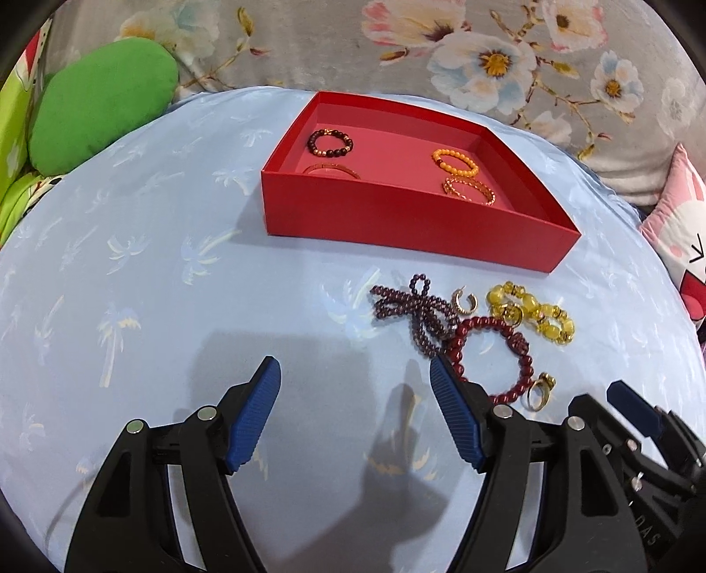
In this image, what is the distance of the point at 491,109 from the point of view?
434 millimetres

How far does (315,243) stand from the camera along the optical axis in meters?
0.177

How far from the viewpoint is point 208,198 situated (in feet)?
0.636

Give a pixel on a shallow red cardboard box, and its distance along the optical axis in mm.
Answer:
[410, 215], 158 mm

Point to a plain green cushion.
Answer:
(102, 110)

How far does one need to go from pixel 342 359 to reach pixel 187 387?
0.272 ft

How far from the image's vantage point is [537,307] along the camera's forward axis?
0.524 ft

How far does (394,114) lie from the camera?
304mm

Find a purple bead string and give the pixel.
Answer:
(410, 308)

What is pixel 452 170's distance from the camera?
0.274 m

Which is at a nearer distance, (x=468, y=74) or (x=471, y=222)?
(x=471, y=222)

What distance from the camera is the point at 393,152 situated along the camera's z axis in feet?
0.934

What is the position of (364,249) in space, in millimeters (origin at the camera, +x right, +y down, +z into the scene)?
(7, -25, 180)

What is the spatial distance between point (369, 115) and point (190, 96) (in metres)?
0.428

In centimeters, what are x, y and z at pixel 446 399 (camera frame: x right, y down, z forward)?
(3.6, 4.3, 9.4)

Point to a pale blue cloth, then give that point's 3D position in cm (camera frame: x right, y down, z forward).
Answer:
(145, 283), at (-13.7, -0.2, 14.1)

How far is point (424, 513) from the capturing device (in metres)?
0.091

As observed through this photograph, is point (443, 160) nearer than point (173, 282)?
No

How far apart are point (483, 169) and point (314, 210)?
0.266m

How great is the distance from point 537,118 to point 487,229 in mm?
531
